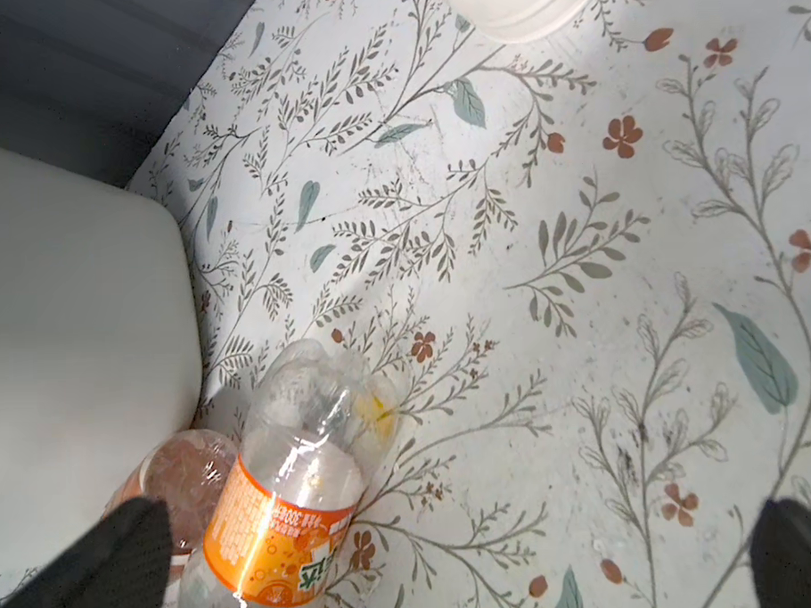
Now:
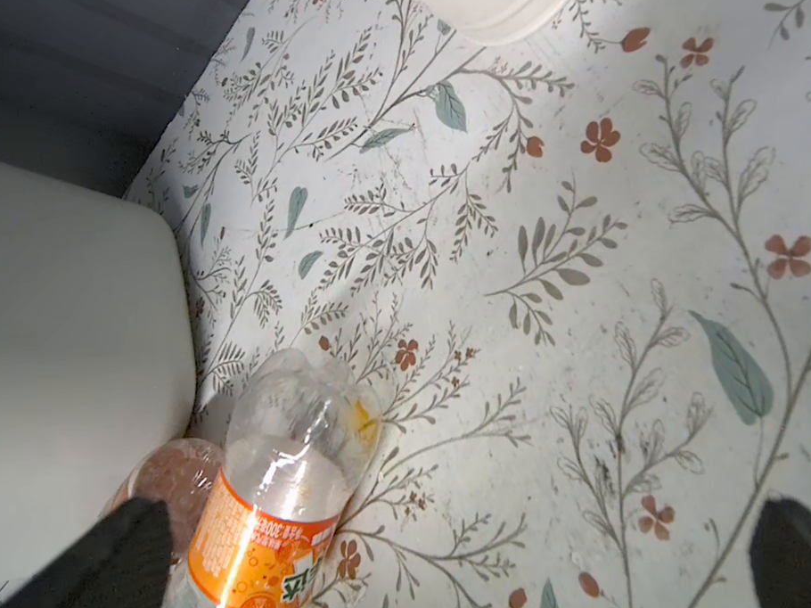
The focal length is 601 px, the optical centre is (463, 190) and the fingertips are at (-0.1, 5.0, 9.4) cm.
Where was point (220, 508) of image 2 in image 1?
[238, 496]
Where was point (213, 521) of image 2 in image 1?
[231, 509]
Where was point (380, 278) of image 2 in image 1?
[396, 271]
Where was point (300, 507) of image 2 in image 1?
[319, 496]
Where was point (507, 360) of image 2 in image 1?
[527, 352]
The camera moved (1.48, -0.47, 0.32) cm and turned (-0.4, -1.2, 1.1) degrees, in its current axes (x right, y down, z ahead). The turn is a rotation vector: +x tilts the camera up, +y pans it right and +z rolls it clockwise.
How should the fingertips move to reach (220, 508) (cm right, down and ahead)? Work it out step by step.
Same point in image 1: (238, 496)
Lens distortion: small
With the camera's turn undone = (238, 496) rotated by (0.4, 1.2, -1.1) degrees = (259, 493)
Disparity in x = 259 - 220 = 39 px
Pixels from centre = 259 - 463 = -204 px
Depth = (focal length * move right - pixels from centre * move ahead) / disparity = (601 * 1.48 - (-204) * 0.32) / 39 = (889.48 - (-65.28)) / 39 = 954.76 / 39 = 24.5 cm
Right of the camera: about -9.9 cm
Down from the camera: about 12.2 cm
Offset = (right, down, depth) - fingertips = (-9.9, 12.2, 24.5) - (-0.1, 5.0, 9.4) = (-9.8, 7.2, 15.1) cm
Would closing now pinch that exact spot? no
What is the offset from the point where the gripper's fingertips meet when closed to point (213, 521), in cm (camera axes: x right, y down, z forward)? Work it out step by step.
Same point in image 1: (231, 509)
Lens distortion: small
With the camera's turn undone = (231, 509) rotated by (0.4, 1.2, -1.1) degrees = (252, 505)
Disparity in x = 252 - 213 = 39 px
Pixels from centre = 252 - 463 = -211 px
Depth = (focal length * move right - pixels from centre * move ahead) / disparity = (601 * 1.48 - (-211) * 0.32) / 39 = (889.48 - (-67.52)) / 39 = 957 / 39 = 24.5 cm
Right of the camera: about -10.2 cm
Down from the camera: about 12.7 cm
Offset = (right, down, depth) - fingertips = (-10.2, 12.7, 24.5) - (-0.1, 5.0, 9.4) = (-10.1, 7.7, 15.1) cm
Would closing now pinch that exact spot? no
